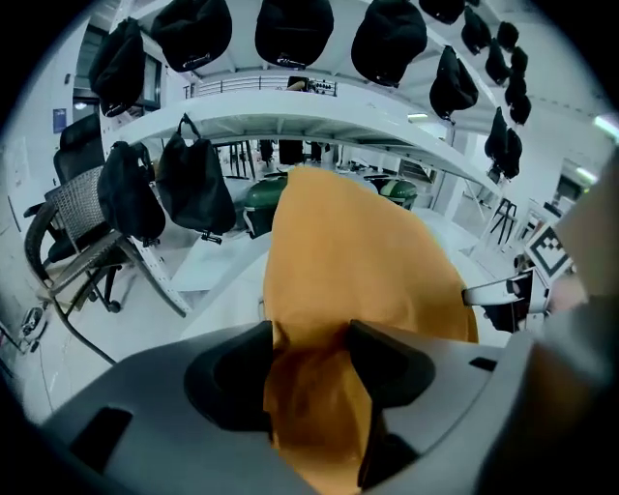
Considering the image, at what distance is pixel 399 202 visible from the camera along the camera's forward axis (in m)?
0.703

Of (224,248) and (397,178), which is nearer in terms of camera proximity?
(224,248)

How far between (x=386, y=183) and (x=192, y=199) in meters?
0.862

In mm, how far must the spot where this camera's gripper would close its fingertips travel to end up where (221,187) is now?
286

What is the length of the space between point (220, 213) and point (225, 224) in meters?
0.039

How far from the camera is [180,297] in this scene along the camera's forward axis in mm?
430

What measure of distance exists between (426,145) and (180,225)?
68.3 centimetres

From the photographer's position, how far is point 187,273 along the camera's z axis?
1.445 feet

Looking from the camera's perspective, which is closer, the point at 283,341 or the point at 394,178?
the point at 283,341

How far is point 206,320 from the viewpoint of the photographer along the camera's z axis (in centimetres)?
12.9

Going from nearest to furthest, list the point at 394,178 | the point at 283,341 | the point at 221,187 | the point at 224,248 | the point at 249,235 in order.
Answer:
the point at 283,341
the point at 221,187
the point at 224,248
the point at 249,235
the point at 394,178

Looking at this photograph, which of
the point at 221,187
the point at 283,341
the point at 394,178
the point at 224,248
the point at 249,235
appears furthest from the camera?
the point at 394,178

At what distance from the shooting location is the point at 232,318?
0.468 ft

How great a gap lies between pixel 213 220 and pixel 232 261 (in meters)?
0.287

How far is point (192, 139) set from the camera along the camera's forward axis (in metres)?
0.182

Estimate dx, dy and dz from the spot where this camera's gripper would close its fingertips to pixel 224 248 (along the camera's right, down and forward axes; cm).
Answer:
(-37.1, -5.6, 44.4)

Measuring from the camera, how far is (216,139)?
57.7cm

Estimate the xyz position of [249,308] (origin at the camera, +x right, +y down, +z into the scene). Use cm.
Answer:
(-7.6, 7.1, 16.0)

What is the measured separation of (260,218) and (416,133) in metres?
0.581

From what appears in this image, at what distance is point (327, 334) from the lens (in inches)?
3.81

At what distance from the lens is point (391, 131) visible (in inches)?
11.25

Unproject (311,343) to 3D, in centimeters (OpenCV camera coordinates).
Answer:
(0.0, 6.9, 9.5)

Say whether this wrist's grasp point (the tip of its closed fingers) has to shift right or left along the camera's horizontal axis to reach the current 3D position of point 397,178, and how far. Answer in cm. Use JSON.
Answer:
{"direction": "right", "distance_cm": 49.3}

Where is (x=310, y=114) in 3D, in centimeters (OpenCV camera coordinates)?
(-0.3, -28.0, 23.9)

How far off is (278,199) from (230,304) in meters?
0.425
